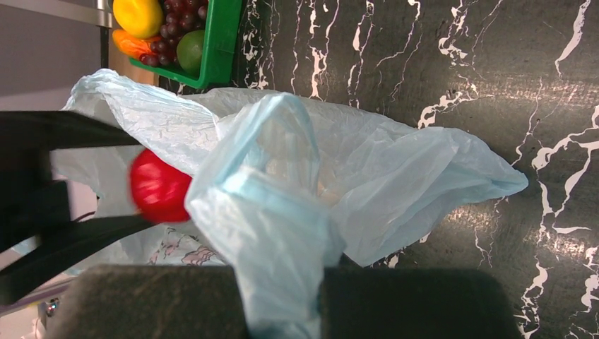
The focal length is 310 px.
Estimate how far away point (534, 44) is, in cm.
26.2
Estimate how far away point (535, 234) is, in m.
0.276
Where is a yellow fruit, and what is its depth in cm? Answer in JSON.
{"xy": [138, 13], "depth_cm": 47.5}
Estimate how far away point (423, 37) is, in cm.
31.7
